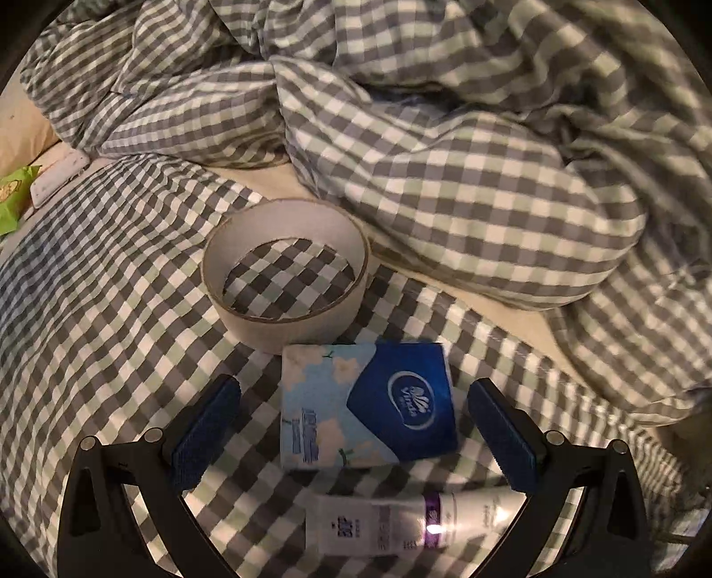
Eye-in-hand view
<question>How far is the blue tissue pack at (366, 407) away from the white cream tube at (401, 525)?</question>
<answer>0.056 metres.</answer>
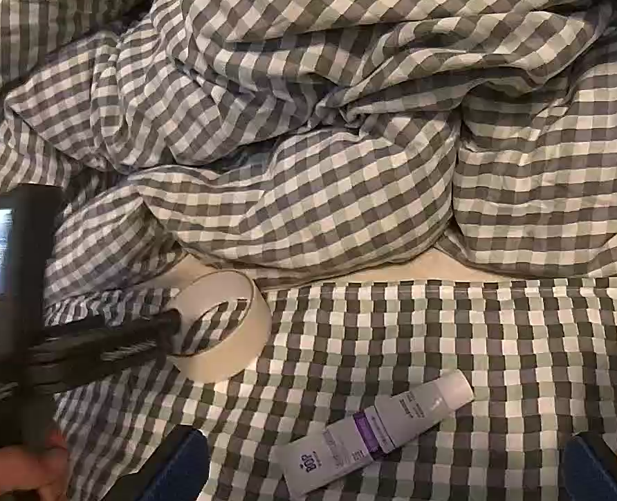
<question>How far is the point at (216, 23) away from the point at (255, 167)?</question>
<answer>0.130 metres.</answer>
